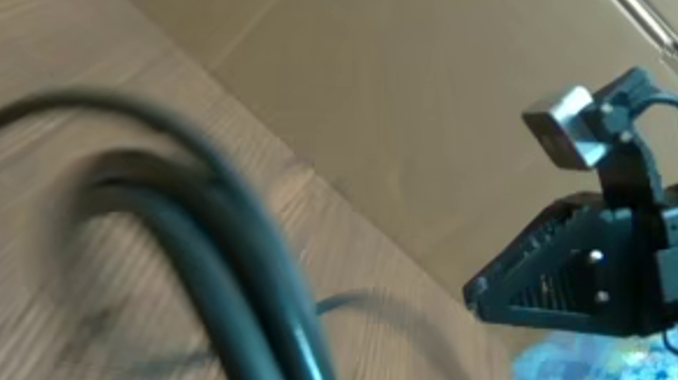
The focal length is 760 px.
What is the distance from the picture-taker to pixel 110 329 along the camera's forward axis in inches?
22.16

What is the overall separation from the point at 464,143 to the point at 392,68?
139mm

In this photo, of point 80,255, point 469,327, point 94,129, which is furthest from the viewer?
point 469,327

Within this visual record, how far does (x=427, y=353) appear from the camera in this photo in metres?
0.916

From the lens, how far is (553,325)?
39.3cm

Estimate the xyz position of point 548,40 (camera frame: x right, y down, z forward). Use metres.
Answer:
(0.261, -0.186, 0.937)

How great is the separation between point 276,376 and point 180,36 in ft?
3.232

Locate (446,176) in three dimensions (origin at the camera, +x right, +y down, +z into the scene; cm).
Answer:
(14.6, -1.9, 102.8)

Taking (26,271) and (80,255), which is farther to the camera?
(80,255)

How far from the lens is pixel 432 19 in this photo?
0.951 meters

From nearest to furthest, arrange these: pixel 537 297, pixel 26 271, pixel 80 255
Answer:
pixel 537 297 → pixel 26 271 → pixel 80 255

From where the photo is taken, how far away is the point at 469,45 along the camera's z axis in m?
0.956

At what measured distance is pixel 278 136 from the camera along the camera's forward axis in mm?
1037

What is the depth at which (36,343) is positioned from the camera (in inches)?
19.92

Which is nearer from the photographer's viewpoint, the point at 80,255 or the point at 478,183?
the point at 80,255

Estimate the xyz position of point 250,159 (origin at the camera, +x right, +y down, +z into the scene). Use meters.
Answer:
(-0.107, -0.037, 0.923)

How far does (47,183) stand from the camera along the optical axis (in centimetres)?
62.7

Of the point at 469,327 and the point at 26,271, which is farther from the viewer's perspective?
the point at 469,327

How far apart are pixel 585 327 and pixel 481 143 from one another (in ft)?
2.067

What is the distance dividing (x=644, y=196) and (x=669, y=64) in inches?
24.00

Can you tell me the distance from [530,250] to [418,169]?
643 mm

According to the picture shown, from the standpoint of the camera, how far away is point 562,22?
92.5cm

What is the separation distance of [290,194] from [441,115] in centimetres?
22.9
